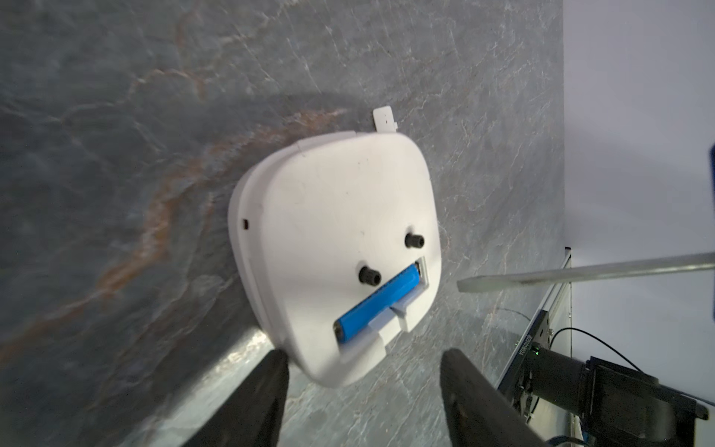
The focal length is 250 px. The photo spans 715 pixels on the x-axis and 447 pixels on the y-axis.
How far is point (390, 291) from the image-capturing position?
0.114m

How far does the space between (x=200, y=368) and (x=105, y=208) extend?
0.063 meters

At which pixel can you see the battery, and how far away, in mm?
(377, 305), 110 mm

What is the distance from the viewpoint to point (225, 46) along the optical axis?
9.9 centimetres

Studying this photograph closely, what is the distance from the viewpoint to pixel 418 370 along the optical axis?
0.193m

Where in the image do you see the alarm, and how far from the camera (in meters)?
[340, 216], 0.092 meters

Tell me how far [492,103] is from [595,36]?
0.338m

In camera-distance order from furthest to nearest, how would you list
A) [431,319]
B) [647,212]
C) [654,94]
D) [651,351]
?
[651,351], [647,212], [654,94], [431,319]

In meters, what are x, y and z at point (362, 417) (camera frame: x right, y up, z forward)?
(0.001, -0.115, 0.157)

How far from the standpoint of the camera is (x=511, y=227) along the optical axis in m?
0.306

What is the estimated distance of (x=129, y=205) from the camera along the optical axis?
83 millimetres

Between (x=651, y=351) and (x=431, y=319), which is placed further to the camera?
(x=651, y=351)

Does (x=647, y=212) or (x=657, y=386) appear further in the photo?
(x=647, y=212)

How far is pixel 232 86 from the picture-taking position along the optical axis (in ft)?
0.330

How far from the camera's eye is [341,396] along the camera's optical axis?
145 millimetres

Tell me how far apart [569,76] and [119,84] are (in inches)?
23.78

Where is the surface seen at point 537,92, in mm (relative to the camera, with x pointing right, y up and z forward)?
(245, 166, 346)

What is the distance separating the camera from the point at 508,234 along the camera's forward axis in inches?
11.83
